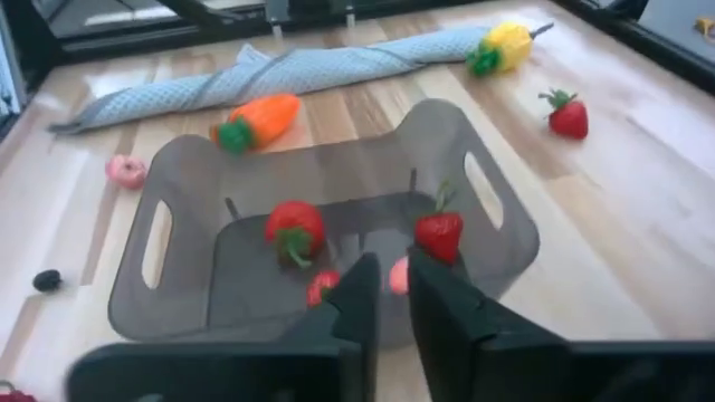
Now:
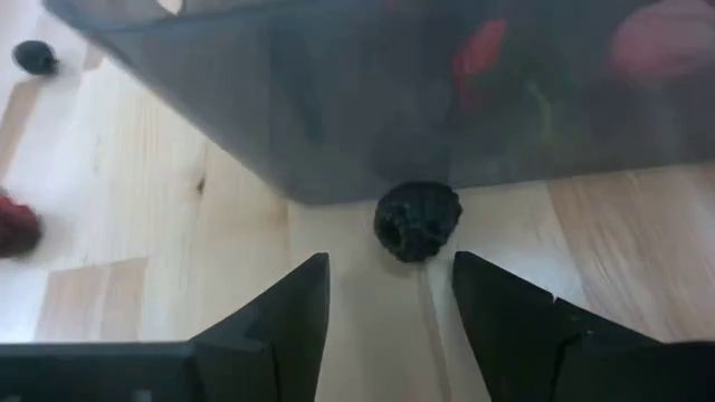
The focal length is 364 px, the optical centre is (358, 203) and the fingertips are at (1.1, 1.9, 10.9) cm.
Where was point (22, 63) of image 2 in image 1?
[37, 285]
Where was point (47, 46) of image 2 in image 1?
[58, 272]
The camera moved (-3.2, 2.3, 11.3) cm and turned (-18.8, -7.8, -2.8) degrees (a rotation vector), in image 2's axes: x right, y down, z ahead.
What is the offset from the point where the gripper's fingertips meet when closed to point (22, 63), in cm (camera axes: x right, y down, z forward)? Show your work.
Match in image 1: (37, 285)
Lens distortion: small
Corrected for the turn = (37, 285) rotated by (18.8, 7.8, 2.8) degrees = (119, 149)
Parallax in x = 119 − 22 = 97 px
Pixels from centre = 119 − 358 = -239 px
Depth = (focal length × move right − pixels from centre × move ahead) ÷ parallax = (364 × (-3.2) − (-239) × 11.3) ÷ 97 = (-1164.8 − (-2700.7)) ÷ 97 = 1535.9 ÷ 97 = 15.8 cm
Right of the camera = (x − centre x) × depth ÷ focal length = (22 − 358) × 15.8 ÷ 364 = -14.6 cm
Down from the camera = (y − centre y) × depth ÷ focal length = (63 − 203) × 15.8 ÷ 364 = -6.1 cm
Offset = (right, down, depth) − fingertips = (-14.6, -6.1, 15.8) − (1.1, 1.9, 10.9) = (-15.7, -8.0, 4.9) cm
Would the fingertips close on that exact spot? no
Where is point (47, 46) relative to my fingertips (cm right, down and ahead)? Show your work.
Match in image 1: (58, 272)
Lens distortion: small
Corrected for the turn = (58, 272) rotated by (18.8, 7.8, 2.8) degrees = (134, 138)
Parallax in y = 138 − 46 = 92 px
Pixels from centre = 138 − 203 = -65 px
Depth = (focal length × move down − pixels from centre × move ahead) ÷ parallax = (364 × 2.3 − (-65) × 11.3) ÷ 92 = (837.2 − (-734.5)) ÷ 92 = 1571.7 ÷ 92 = 17.1 cm
Right of the camera ≈ -14.8 cm
Down from the camera ≈ -7.5 cm
Offset = (right, down, depth) − fingertips = (-14.8, -7.5, 17.1) − (1.1, 1.9, 10.9) = (-15.9, -9.4, 6.2) cm
Would the fingertips close on that exact spot? no
